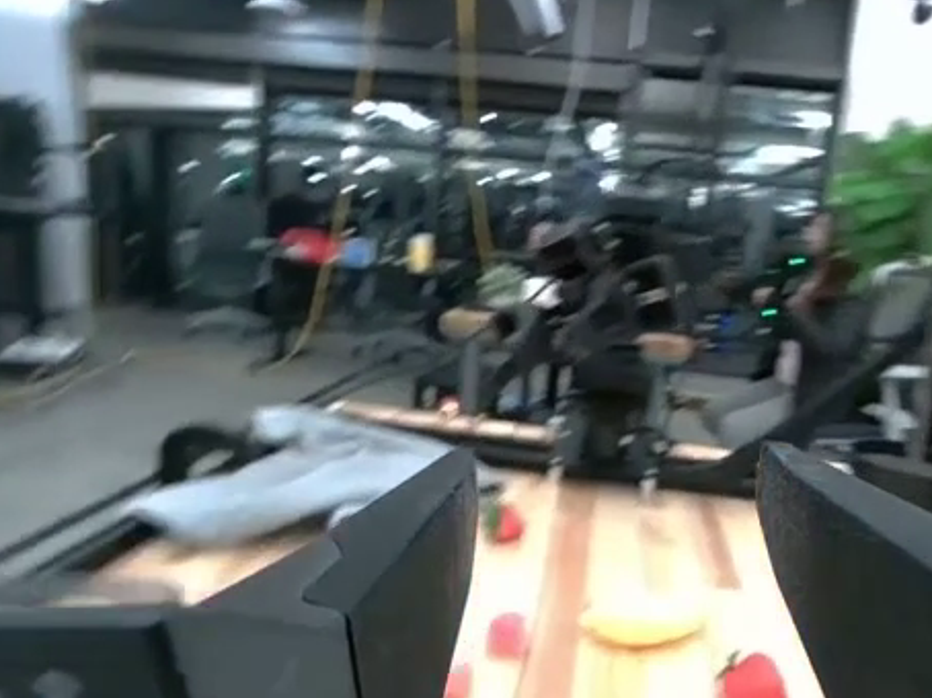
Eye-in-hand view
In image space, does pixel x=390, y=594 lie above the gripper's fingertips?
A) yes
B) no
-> B) no
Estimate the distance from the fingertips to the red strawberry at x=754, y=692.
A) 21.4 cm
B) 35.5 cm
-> B) 35.5 cm
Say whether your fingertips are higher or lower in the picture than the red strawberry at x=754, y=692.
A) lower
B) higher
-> B) higher
